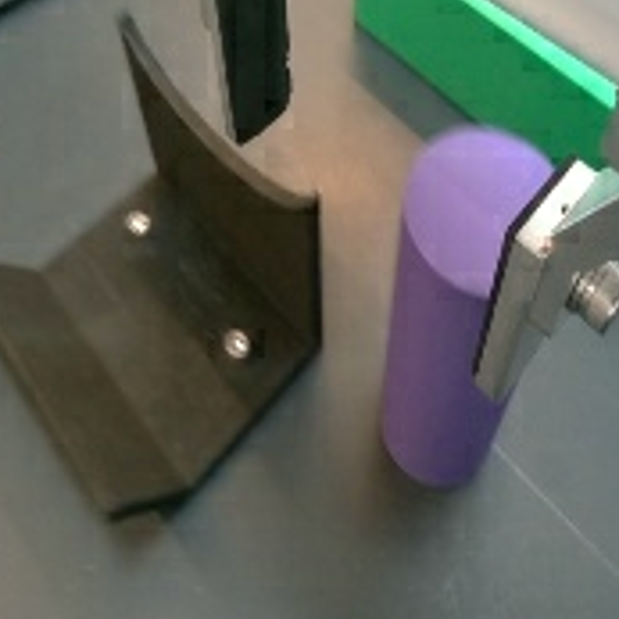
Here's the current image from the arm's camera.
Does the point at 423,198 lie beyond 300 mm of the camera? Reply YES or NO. NO
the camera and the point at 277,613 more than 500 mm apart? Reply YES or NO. NO
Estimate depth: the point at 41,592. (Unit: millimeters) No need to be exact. 216
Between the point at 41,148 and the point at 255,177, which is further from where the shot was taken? point at 41,148
